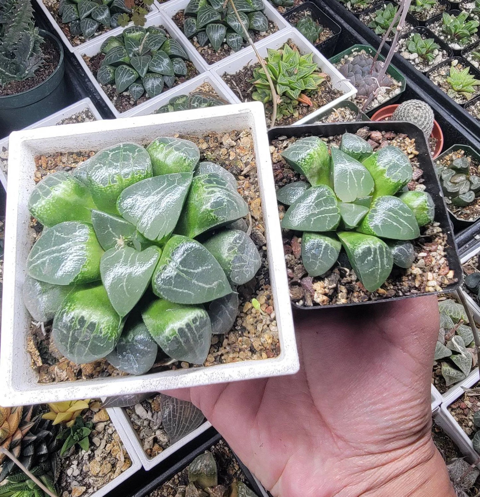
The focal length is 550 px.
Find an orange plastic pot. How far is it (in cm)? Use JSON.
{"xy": [434, 131], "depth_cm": 48.1}
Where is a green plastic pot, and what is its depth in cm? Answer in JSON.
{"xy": [389, 71], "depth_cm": 50.0}
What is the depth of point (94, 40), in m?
0.483
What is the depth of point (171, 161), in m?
0.263
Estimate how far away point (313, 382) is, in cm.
33.3
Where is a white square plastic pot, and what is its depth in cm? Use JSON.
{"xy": [304, 49], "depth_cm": 48.6}
